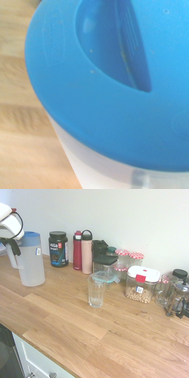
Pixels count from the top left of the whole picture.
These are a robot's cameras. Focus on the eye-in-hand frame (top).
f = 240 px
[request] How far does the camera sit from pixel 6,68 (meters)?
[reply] 0.441 m
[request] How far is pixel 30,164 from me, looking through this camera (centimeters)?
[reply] 36.4 cm
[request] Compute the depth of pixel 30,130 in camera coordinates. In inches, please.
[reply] 15.3 in
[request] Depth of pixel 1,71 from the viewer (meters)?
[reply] 0.437 m
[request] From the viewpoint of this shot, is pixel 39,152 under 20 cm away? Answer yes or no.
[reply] no
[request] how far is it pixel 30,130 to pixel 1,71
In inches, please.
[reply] 5.1 in
